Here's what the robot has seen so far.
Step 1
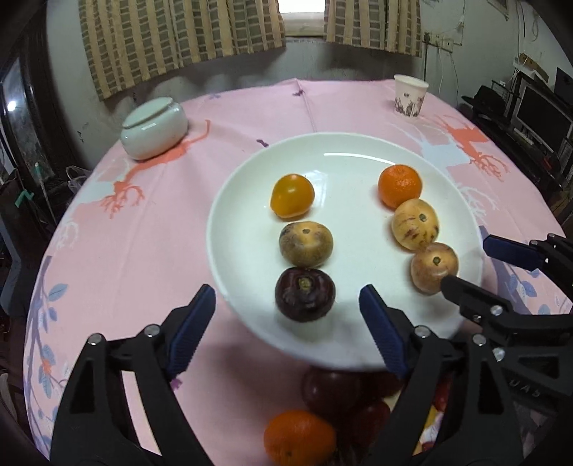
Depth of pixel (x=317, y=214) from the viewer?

about 8.4 in

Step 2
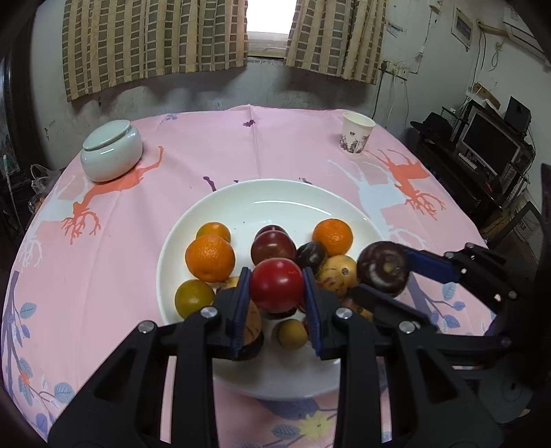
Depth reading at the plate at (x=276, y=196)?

about 11.1 in

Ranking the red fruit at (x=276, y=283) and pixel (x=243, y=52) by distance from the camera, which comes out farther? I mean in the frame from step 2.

pixel (x=243, y=52)

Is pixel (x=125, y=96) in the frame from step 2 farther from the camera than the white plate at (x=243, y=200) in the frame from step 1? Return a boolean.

true

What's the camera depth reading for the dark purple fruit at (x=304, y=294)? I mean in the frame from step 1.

about 5.5 in

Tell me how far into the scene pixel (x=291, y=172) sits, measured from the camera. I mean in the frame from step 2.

about 14.1 in

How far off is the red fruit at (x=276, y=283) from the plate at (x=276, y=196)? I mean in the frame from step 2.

about 7.5 in

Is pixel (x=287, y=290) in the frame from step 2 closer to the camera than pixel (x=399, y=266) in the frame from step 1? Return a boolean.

true

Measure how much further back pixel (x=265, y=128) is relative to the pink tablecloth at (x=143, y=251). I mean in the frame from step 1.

about 5.2 in

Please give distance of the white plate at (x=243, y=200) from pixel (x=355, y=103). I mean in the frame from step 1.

about 13.7 in

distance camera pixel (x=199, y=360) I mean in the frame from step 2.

about 2.0 in

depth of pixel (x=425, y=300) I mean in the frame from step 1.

about 5.8 in

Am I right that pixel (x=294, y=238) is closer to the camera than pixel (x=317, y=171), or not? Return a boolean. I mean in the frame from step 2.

true

